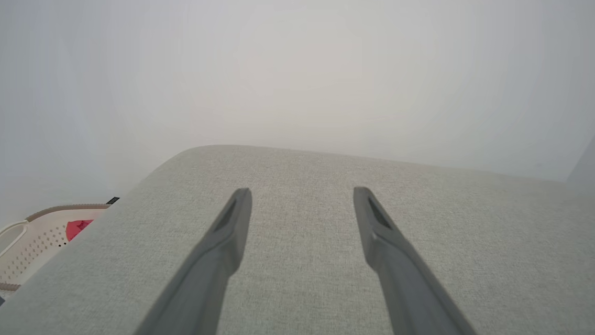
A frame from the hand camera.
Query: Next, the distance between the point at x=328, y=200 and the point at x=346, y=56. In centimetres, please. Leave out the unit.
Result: 39.5
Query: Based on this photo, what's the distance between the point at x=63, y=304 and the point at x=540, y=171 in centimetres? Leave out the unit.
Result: 99.1
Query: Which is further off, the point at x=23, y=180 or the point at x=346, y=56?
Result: point at x=23, y=180
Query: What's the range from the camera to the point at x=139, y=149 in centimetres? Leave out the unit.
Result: 79.5
